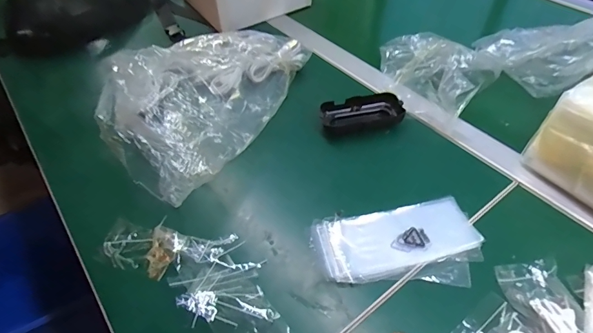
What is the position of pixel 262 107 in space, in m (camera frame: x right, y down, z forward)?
(-0.050, -0.086, 0.558)

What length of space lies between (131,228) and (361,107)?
0.337m

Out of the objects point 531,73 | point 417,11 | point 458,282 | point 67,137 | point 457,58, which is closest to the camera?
point 458,282

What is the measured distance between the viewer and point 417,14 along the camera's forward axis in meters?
2.201

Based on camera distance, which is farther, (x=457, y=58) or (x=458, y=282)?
(x=457, y=58)

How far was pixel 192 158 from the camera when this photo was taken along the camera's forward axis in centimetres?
42.2

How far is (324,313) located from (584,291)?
240 millimetres

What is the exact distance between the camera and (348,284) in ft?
1.252

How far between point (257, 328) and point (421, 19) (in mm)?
2226

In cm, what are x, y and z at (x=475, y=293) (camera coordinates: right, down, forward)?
(17.1, 12.1, 36.7)

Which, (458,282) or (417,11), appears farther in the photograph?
(417,11)

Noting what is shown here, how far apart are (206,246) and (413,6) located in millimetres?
2168

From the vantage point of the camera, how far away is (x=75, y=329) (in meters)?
1.051

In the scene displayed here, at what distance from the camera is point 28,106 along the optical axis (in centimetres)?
67.3

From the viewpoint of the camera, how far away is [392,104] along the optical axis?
0.540m

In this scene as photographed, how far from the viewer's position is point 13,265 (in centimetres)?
100.6

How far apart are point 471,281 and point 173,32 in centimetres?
62.4

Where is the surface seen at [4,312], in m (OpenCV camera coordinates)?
(-0.784, 0.392, 1.012)

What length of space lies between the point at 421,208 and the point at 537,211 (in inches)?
4.87

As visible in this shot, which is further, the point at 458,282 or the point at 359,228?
the point at 359,228

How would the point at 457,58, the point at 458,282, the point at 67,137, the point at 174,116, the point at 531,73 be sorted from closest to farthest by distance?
the point at 458,282, the point at 174,116, the point at 457,58, the point at 531,73, the point at 67,137

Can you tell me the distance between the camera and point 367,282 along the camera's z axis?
383 mm

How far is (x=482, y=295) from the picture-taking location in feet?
1.189
